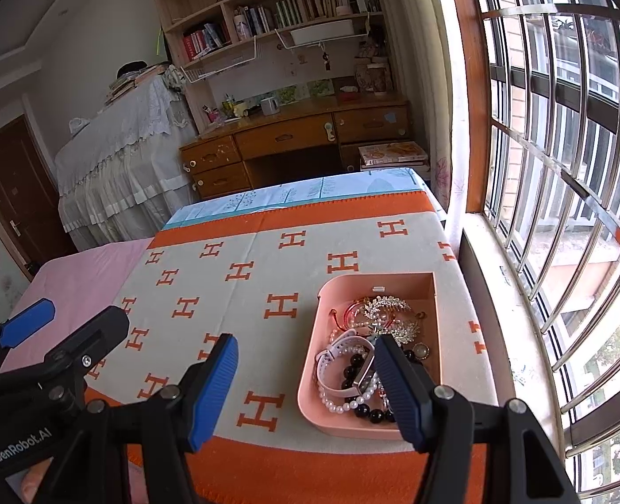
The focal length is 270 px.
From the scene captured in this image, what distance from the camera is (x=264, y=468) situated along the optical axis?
0.20 metres

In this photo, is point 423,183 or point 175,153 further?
point 175,153

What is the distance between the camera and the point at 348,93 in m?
1.18

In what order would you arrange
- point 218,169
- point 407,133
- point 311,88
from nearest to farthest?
point 407,133 < point 218,169 < point 311,88

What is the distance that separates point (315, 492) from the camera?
6.82 inches

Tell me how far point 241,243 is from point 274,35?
132.5 cm

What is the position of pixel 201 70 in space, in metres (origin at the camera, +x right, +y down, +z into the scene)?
(-0.668, -1.152, 1.318)

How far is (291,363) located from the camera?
0.29m

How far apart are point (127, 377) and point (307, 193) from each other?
0.52 meters

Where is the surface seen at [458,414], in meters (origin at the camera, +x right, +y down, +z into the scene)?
(0.043, 0.046, 0.059)

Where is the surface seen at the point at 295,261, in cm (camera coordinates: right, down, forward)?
(-2.3, 1.5, 43.1)

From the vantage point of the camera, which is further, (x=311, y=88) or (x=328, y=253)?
(x=311, y=88)

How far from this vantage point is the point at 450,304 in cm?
29.8

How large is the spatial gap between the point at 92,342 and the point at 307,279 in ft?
1.05

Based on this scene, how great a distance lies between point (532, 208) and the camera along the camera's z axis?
25.33 inches

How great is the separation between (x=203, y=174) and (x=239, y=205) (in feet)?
2.92

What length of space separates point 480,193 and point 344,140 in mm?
635

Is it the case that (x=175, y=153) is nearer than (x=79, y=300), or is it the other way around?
(x=79, y=300)

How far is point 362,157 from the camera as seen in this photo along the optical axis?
959 millimetres

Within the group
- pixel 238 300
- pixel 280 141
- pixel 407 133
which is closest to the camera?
pixel 238 300

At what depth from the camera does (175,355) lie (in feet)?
1.10

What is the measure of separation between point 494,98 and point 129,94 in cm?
191.5

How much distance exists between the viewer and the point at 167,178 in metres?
1.35
